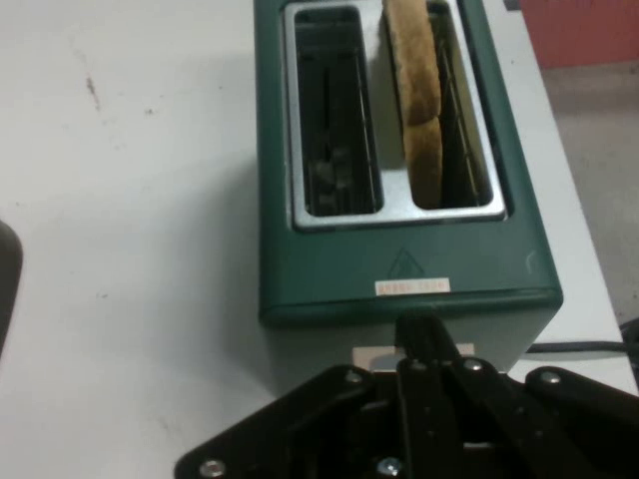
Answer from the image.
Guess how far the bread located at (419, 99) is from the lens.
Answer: Depth: 26.8 cm.
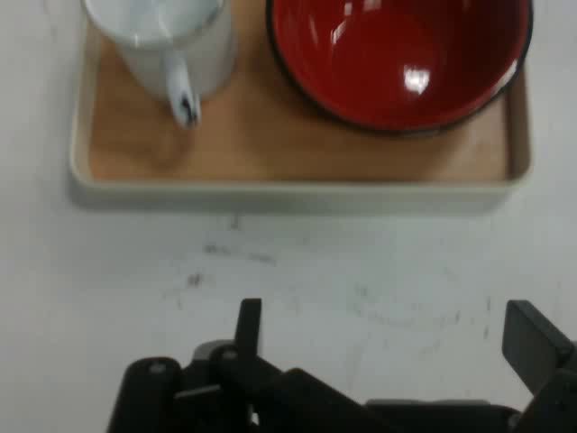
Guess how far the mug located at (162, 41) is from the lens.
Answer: Depth: 32.0 cm.
